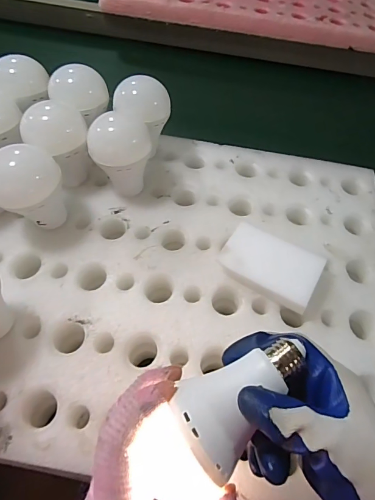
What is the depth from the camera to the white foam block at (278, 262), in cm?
37.3
